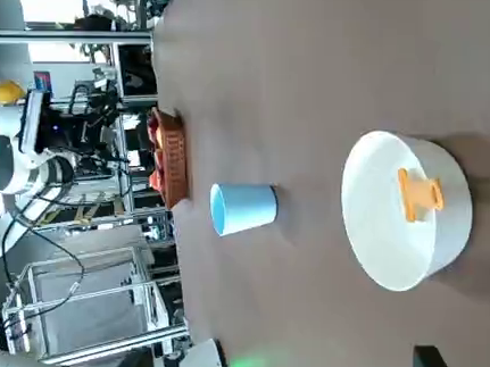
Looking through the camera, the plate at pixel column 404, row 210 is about thirty-five centimetres away.
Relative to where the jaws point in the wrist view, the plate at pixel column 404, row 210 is two centimetres up.
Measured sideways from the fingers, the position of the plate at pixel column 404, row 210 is eight centimetres to the right.
